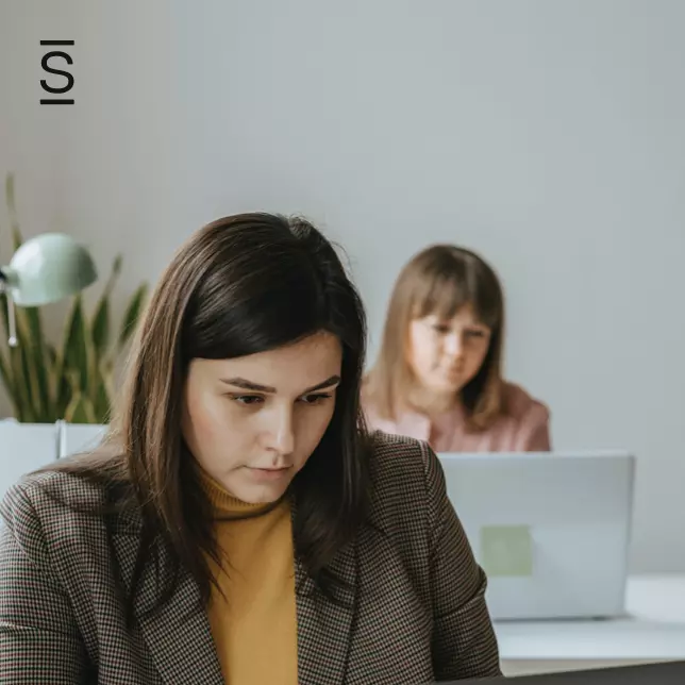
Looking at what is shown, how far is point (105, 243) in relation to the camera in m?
4.20

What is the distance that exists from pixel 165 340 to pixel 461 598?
0.48 meters

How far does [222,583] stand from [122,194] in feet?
9.97

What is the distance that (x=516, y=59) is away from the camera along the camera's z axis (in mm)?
4281

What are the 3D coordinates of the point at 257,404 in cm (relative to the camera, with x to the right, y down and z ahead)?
(-9, 7, 126)

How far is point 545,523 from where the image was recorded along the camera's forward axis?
219 cm

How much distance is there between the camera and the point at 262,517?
1.42m

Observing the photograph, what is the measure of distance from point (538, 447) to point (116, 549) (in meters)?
2.05

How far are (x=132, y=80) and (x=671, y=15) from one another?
197 centimetres

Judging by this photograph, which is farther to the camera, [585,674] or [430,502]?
[430,502]

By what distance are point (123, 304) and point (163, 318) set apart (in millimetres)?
2998

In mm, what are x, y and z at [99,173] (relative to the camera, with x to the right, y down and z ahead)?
(-865, -600, 4211)

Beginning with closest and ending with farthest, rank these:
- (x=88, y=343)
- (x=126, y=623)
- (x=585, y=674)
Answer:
(x=585, y=674), (x=126, y=623), (x=88, y=343)

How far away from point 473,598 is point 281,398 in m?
0.39

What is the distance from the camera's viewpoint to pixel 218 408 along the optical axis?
1.26 m

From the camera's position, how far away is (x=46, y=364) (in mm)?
3984

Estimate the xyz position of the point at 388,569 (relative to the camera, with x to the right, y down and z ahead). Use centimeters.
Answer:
(5, 27, 140)

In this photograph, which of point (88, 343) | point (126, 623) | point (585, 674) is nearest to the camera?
point (585, 674)

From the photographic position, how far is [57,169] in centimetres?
419

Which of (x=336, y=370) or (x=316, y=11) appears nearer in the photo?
(x=336, y=370)

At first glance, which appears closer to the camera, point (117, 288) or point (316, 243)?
point (316, 243)

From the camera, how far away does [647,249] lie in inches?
172

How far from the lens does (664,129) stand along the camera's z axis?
14.2ft
